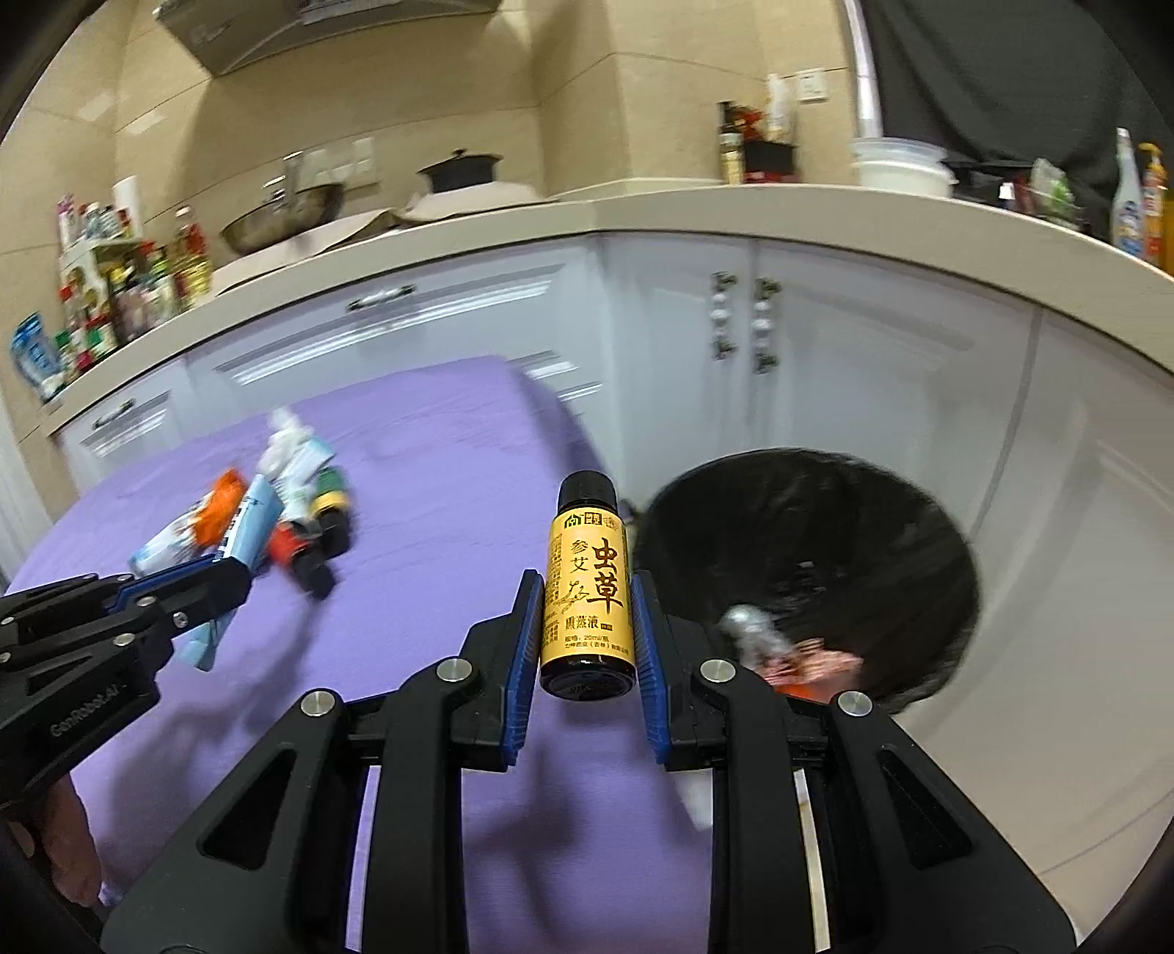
* **real distance the small yellow bottle seen at (588, 588) to the black bin seen at (880, 530) (mm):** 364
* **farther target (the small yellow bottle, the black bin):** black bin
* **the small yellow bottle width across (mm):** 23
